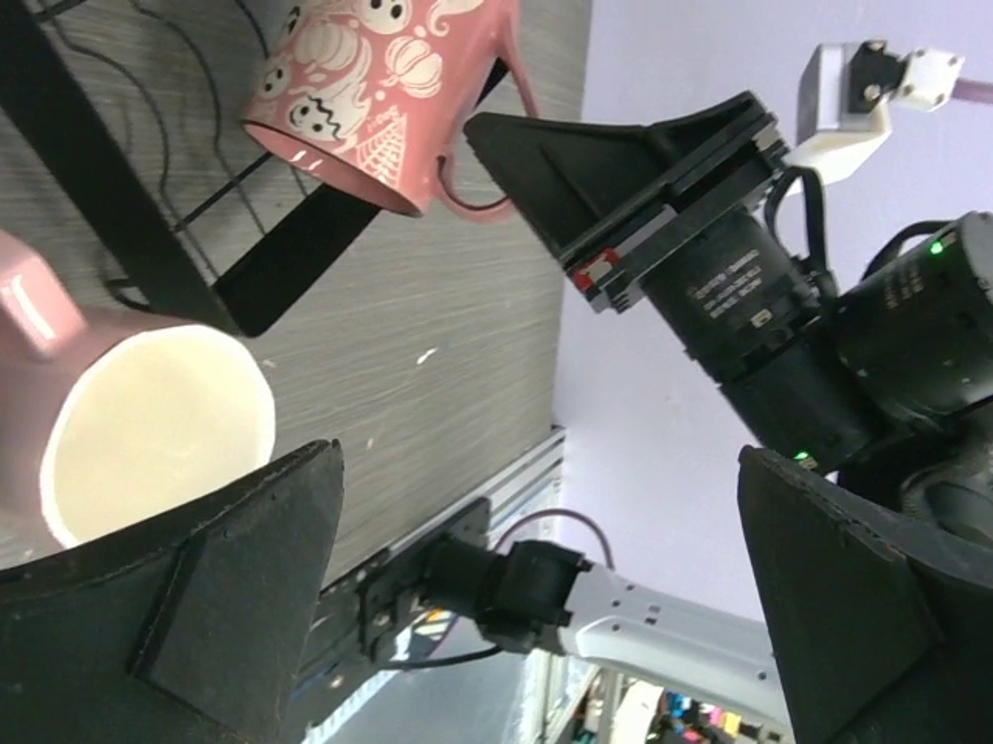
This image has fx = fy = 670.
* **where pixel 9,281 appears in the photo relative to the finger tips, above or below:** above
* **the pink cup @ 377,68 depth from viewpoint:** 266 mm
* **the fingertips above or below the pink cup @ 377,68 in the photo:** below
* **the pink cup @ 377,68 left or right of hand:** left
